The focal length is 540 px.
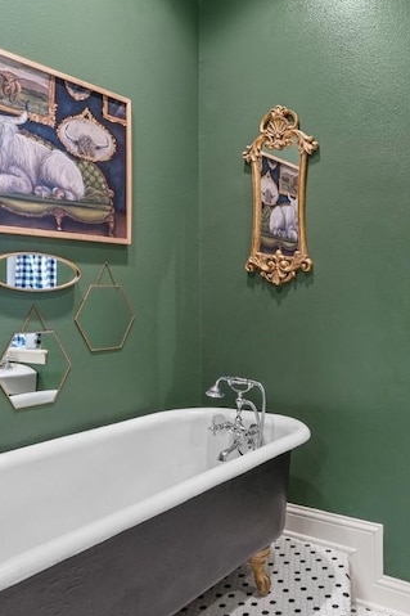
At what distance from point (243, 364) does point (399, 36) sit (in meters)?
1.62

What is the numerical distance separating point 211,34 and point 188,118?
456 mm

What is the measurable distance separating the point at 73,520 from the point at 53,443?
31cm

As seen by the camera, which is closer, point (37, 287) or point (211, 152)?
point (37, 287)

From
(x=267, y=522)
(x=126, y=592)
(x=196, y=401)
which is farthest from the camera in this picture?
(x=196, y=401)

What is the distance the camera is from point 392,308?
2166mm

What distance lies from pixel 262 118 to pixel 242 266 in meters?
0.72

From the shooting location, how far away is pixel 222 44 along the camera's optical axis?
2.71 metres

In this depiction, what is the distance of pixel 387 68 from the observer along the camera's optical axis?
7.06 feet

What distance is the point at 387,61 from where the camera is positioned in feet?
7.06

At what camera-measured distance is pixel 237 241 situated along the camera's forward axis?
8.82 ft

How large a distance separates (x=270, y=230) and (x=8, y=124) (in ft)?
3.81

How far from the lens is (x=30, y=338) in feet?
7.17

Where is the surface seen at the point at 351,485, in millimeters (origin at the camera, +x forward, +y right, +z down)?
(2309, 643, 766)

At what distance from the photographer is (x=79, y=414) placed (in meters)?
2.35

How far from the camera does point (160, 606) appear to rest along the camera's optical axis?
1616 mm

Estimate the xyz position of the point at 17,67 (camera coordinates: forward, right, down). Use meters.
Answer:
(2.09, -0.68, -0.89)

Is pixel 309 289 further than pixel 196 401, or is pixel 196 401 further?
pixel 196 401

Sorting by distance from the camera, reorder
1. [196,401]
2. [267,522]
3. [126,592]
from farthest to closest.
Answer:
[196,401], [267,522], [126,592]

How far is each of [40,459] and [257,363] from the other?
105 cm

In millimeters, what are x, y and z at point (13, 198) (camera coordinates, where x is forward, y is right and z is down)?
(2105, -692, -409)

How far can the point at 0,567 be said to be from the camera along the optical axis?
1209 millimetres

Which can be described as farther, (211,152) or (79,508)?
(211,152)
